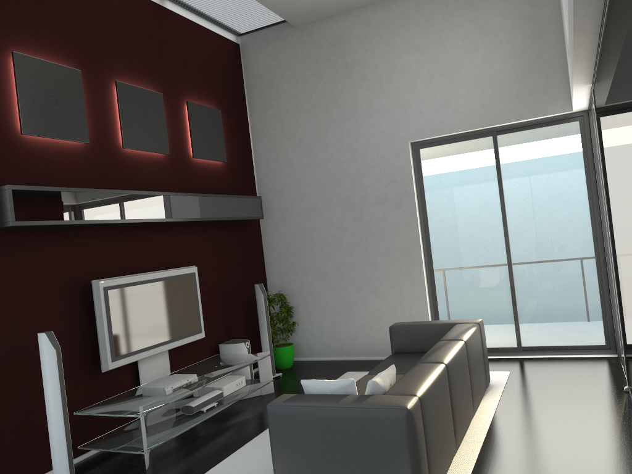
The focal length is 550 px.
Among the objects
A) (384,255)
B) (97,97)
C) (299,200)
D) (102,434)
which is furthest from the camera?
(299,200)

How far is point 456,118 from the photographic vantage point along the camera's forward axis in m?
6.52

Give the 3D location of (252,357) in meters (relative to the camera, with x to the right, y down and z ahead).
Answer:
(-0.69, 1.32, 6.01)

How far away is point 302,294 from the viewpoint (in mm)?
7495

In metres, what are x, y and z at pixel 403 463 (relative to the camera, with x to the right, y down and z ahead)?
(0.48, 1.23, 2.97)

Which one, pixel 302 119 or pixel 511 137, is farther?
pixel 302 119

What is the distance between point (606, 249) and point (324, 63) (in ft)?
13.4

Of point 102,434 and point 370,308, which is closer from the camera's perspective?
point 102,434

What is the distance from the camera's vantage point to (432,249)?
6811 mm

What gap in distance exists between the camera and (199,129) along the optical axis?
21.6 feet

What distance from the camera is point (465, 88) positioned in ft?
21.2

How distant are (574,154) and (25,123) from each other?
5508 millimetres

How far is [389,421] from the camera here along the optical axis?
9.84 ft

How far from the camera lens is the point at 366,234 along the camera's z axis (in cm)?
706

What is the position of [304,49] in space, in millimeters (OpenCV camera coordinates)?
(-153, -2512, 7317)

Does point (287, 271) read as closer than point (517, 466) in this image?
No

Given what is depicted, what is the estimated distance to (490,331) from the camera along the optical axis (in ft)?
21.5

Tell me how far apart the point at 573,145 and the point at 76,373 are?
18.3ft

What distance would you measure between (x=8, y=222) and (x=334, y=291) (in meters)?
4.21

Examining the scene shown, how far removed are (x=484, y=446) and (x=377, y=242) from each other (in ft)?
11.2

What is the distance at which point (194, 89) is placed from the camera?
666 centimetres

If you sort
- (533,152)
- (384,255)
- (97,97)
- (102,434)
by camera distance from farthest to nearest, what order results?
1. (384,255)
2. (533,152)
3. (97,97)
4. (102,434)

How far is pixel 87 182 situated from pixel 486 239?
4427 millimetres
